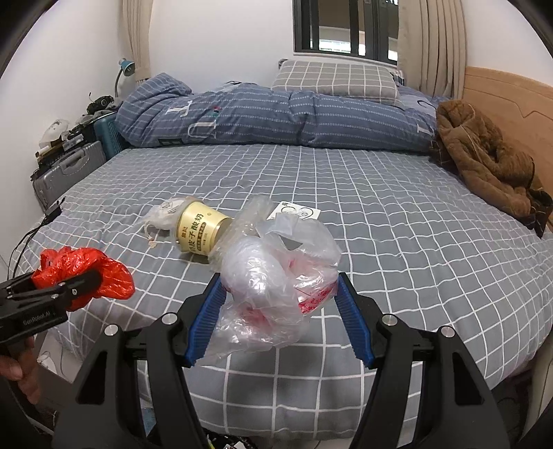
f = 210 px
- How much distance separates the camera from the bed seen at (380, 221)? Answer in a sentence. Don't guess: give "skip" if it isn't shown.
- The distance between the lens and the bed seen at (380, 221) is 38.2 centimeters.
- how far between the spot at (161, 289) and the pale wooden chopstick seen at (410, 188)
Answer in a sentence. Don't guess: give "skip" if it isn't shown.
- skip
